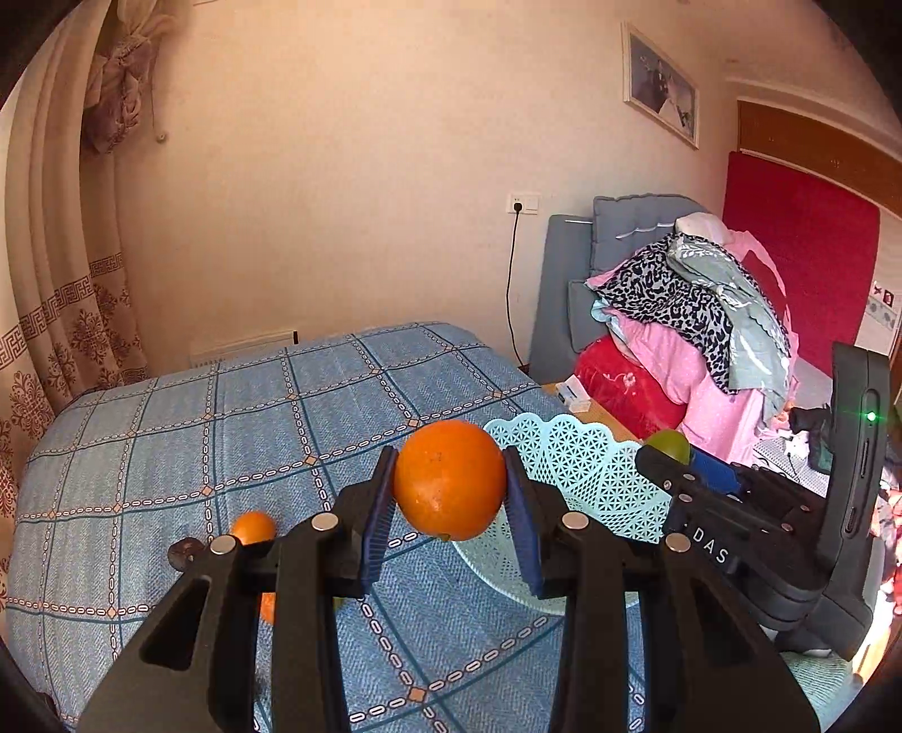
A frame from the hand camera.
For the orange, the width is 0.036 meters.
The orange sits 0.096 meters from the camera.
